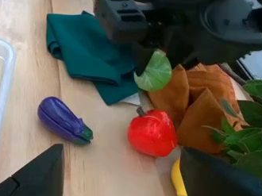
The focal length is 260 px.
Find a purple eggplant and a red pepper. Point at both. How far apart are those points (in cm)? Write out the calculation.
Purple eggplant: pixel (64, 119), depth ≈ 30.1 cm
Red pepper: pixel (153, 133), depth ≈ 30.8 cm
Difference in the image plane ≈ 10.7 cm
Depth difference = 30.8 − 30.1 = 0.7 cm
Straight-line distance = √(difference in the image plane² + depth difference²) = √(10.7² + 0.7²) = 10.7 cm
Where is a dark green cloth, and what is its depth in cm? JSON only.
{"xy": [89, 45], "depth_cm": 42.0}
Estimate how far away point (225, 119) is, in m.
0.339
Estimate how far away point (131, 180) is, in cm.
30.5
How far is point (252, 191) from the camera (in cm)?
6.9
